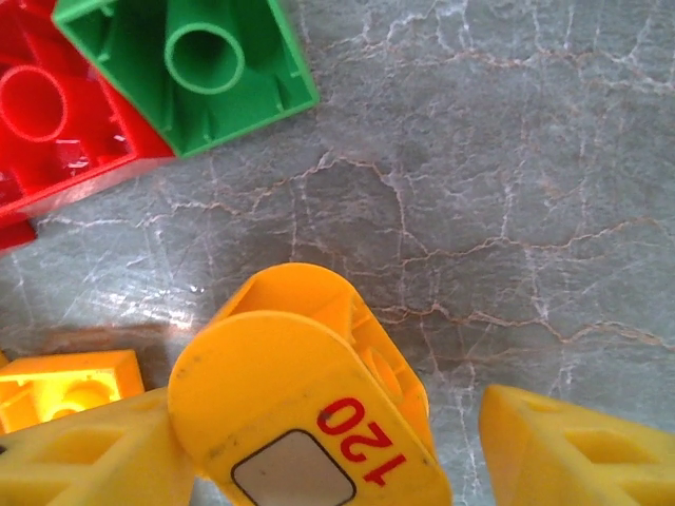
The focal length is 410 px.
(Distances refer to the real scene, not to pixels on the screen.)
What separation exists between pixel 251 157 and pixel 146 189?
0.088ft

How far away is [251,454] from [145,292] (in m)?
0.05

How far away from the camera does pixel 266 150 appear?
94mm

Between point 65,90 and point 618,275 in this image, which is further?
point 618,275

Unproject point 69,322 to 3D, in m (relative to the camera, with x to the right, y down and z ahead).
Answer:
(-0.071, 0.019, 0.107)

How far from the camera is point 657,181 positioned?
91mm

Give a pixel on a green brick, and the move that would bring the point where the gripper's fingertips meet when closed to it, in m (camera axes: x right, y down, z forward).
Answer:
[206,75], offset (-0.025, -0.067, -0.018)

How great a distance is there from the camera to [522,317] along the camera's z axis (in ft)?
0.33

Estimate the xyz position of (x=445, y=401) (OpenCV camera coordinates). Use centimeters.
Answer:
(2.7, 3.9, 10.7)

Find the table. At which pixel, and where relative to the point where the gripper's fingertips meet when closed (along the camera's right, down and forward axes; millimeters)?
(496,190), offset (35, -49, 0)

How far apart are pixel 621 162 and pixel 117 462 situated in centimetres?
11.2

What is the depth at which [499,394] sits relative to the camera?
0.279 ft

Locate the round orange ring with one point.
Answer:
[301, 370]

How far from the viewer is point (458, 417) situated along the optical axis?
108mm

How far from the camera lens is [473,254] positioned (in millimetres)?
97

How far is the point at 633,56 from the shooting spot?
8.5cm

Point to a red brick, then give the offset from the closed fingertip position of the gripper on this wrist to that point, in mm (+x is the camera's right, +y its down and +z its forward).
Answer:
(52, 121), offset (-54, -59, -18)

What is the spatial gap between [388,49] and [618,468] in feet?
0.28

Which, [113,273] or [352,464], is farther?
[113,273]

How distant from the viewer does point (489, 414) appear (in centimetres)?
8.9

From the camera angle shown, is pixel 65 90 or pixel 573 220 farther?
pixel 573 220
